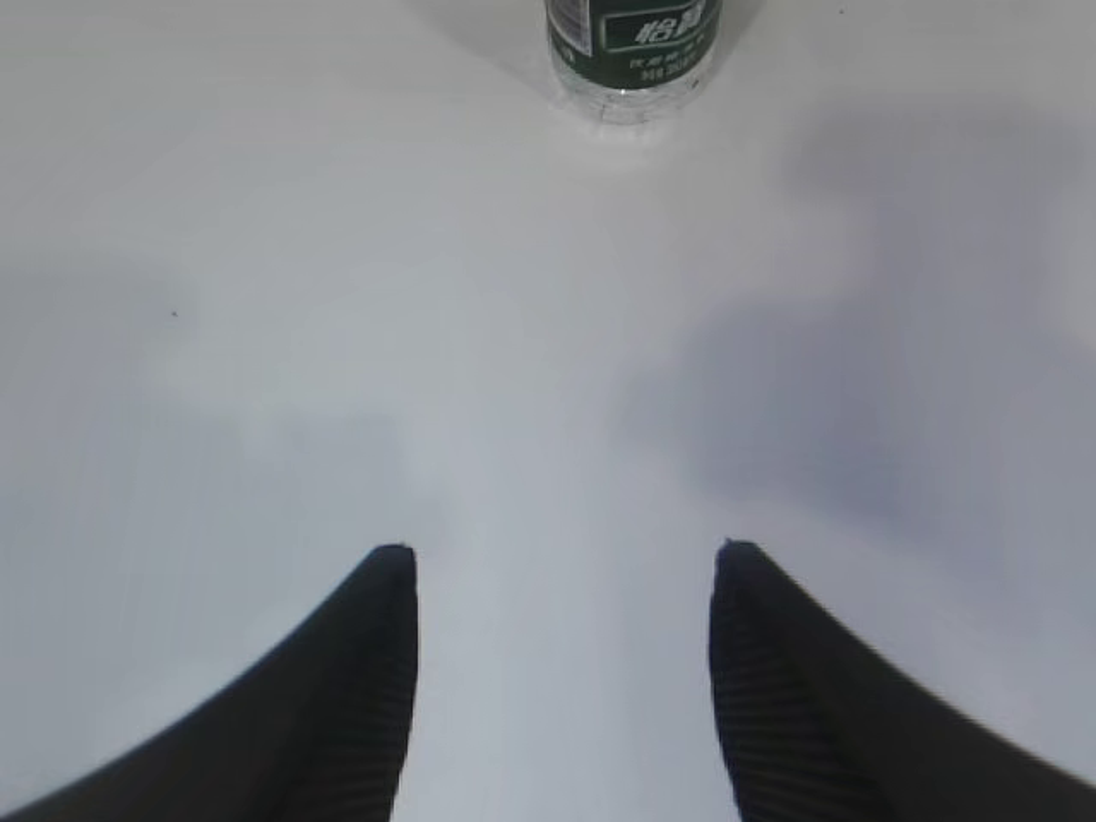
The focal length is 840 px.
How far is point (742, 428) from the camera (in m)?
0.287
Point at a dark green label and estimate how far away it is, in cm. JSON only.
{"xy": [625, 43], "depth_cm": 26.4}
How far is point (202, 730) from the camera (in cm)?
7.4
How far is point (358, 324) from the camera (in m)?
0.306
